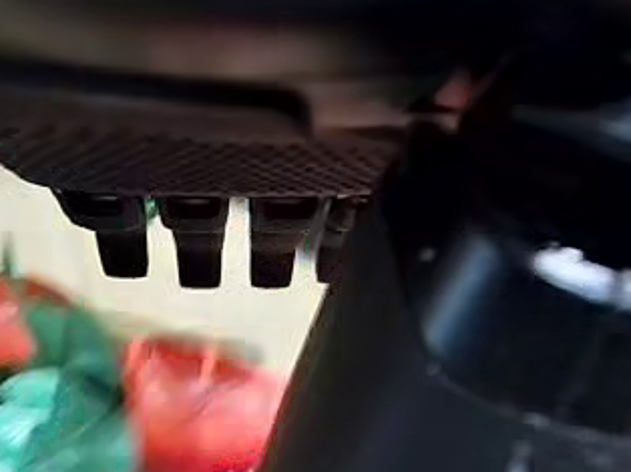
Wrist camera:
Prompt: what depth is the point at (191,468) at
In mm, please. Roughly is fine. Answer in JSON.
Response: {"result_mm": 156}

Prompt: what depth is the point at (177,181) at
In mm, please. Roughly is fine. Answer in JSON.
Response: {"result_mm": 82}

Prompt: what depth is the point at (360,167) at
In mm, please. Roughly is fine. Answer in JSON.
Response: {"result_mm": 76}

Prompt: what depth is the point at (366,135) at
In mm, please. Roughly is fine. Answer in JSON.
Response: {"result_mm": 64}

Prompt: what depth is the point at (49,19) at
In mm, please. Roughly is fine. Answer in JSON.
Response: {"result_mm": 48}

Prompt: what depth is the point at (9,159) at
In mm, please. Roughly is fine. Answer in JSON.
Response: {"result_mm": 73}

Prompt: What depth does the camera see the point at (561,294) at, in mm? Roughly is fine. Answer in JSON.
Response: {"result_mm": 44}

